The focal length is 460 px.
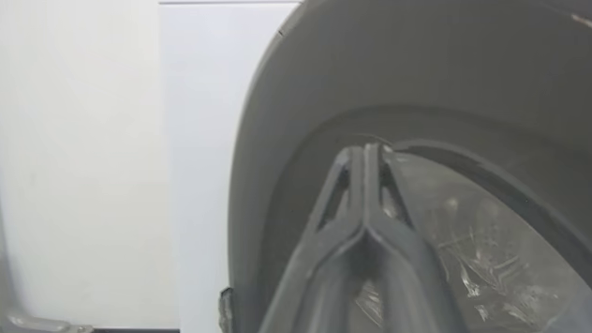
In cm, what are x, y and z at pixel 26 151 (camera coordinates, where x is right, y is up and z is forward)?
(-62.0, 3.9, 117.9)

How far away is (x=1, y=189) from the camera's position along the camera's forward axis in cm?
121.8

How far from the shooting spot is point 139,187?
114.6 cm

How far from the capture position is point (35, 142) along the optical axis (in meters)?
1.169

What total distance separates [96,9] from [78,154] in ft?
1.093

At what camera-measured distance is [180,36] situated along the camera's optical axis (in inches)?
16.80

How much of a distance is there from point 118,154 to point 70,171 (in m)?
0.127

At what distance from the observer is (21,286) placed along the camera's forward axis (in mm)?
1271

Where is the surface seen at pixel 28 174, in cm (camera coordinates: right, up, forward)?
(-62.1, -1.4, 119.4)

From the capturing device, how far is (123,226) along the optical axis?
1.182m

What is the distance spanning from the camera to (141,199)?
1154mm

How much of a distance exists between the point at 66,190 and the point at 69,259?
17.3cm

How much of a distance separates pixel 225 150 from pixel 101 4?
779mm

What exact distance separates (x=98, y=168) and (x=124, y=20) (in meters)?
0.346

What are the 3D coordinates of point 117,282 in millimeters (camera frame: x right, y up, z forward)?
(-425, -278, 1224)

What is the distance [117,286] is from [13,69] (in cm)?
55.8

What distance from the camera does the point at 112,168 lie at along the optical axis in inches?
45.17

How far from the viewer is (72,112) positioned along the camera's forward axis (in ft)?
3.708
